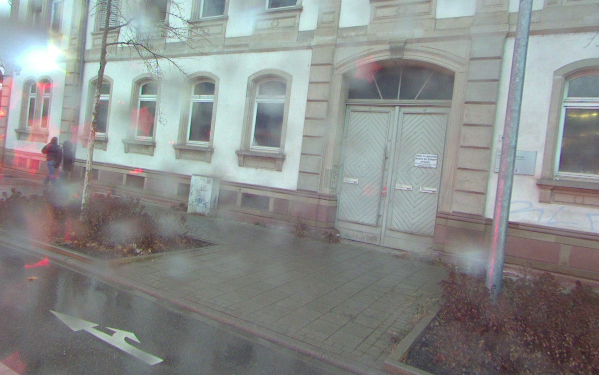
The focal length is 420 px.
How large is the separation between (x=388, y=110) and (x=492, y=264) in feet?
12.8

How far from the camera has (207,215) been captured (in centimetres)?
1112

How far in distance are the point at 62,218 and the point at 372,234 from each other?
21.2 ft

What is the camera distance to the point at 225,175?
37.6 ft

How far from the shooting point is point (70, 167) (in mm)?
12339

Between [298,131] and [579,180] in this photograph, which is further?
[298,131]

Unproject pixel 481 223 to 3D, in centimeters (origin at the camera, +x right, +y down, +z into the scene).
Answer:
(351, 66, 822)

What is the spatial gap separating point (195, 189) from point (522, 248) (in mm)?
7917

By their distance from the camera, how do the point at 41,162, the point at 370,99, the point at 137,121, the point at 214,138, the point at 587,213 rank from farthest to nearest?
1. the point at 41,162
2. the point at 137,121
3. the point at 214,138
4. the point at 370,99
5. the point at 587,213

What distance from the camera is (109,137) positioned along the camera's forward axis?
1395 cm

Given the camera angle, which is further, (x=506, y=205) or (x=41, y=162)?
(x=41, y=162)

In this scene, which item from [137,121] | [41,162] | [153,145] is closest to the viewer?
[153,145]

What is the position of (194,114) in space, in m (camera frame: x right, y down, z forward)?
(-3.16, -2.12, 12.33)

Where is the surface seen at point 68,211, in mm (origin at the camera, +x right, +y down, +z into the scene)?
(-3885, 391, 6804)

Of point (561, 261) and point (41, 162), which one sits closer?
point (561, 261)

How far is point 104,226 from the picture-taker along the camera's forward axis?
759cm

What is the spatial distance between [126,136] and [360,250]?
892cm

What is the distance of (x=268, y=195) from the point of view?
422 inches

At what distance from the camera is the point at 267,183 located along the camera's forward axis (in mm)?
10758

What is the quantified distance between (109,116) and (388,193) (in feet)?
32.7

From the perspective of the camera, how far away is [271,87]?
1100 centimetres

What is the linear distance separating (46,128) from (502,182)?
1609cm

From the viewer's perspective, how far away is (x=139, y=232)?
7.13 meters
